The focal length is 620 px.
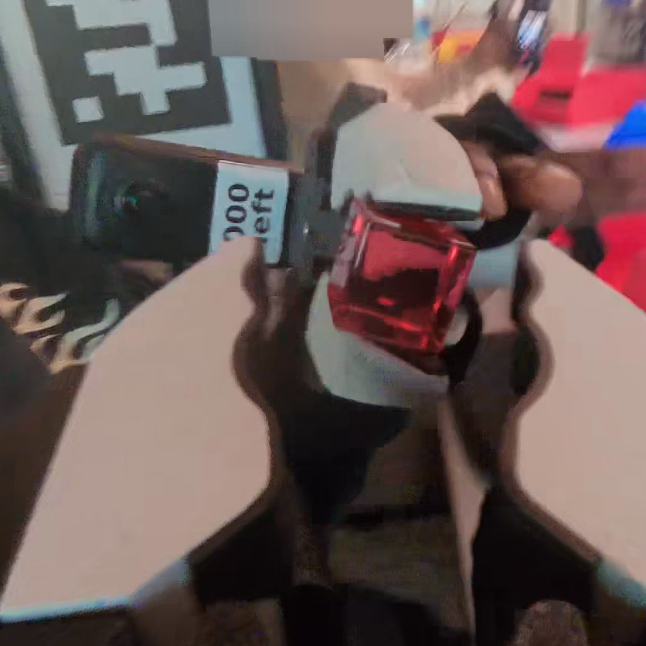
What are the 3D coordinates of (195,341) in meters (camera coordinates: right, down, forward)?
(-0.019, 0.002, 0.101)

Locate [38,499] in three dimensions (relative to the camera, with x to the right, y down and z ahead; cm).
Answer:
(-3.2, 2.0, 7.7)

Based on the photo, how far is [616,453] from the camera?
7.5cm

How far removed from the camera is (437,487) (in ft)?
1.544

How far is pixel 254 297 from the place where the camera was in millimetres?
118

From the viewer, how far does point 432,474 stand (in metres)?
0.482

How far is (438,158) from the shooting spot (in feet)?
0.417

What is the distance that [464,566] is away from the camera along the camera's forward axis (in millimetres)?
344

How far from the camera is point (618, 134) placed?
918 millimetres

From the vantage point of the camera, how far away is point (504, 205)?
0.169 metres

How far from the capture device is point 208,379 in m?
0.094

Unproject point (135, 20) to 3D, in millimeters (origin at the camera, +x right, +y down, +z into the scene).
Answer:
(-158, -265, 549)
